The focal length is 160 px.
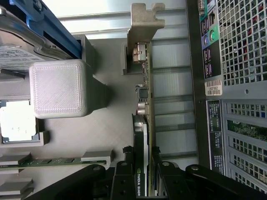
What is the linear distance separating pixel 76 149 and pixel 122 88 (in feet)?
0.336

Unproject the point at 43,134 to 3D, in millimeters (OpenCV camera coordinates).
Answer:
(-114, 41, 208)

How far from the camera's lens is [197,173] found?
0.095 meters

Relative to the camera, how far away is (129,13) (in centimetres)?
22.2

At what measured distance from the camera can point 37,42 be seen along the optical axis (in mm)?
110

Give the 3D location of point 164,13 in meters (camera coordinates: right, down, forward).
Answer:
(0.042, -0.120, 0.222)

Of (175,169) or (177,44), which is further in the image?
(177,44)

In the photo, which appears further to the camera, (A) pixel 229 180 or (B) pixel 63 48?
(B) pixel 63 48

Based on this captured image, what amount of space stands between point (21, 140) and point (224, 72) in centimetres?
24.9

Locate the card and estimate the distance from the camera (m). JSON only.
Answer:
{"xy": [141, 125], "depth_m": 0.143}

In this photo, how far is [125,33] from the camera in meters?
0.223

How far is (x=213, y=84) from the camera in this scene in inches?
7.36

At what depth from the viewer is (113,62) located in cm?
22.0

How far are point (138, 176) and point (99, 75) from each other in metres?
0.137

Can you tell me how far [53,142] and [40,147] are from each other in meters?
0.018

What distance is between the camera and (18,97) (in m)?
0.207

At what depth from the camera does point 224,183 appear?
0.278ft

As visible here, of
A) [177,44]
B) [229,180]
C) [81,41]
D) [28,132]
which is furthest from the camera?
[177,44]
